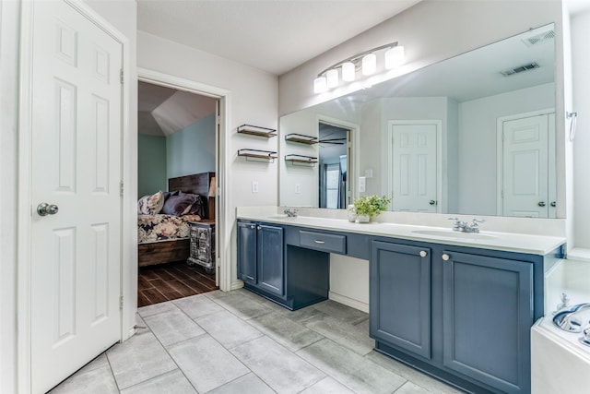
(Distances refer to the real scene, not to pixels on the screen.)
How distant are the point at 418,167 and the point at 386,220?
0.49m

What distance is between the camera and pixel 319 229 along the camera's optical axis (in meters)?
2.26

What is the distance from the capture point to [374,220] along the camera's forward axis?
2.47m

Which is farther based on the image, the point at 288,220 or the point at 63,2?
the point at 288,220

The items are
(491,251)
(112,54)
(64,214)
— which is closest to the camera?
(491,251)

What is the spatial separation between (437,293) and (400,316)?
28 cm

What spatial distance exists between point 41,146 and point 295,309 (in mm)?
2119

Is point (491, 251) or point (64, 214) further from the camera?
point (64, 214)

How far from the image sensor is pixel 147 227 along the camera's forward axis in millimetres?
3963

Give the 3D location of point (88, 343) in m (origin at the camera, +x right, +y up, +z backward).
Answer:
(-1.24, -0.88, -1.75)

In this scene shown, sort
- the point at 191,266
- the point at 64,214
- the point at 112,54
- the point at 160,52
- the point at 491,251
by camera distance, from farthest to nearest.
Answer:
the point at 191,266 > the point at 160,52 > the point at 112,54 > the point at 64,214 > the point at 491,251

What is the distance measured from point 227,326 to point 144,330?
0.61m

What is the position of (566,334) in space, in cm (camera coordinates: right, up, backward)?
(107, -54, -115)

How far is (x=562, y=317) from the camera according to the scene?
4.02 feet

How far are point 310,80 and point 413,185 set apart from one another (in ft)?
5.27

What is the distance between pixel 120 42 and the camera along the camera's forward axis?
6.61 feet

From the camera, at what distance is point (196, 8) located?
2.23 metres

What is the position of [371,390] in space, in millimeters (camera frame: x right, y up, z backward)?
(392, -997, -1505)

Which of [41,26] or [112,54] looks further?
[112,54]

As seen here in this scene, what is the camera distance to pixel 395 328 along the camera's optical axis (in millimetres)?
1747

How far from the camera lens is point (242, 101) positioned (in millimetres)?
3201

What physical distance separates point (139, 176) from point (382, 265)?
641 cm

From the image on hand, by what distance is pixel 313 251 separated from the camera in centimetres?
278
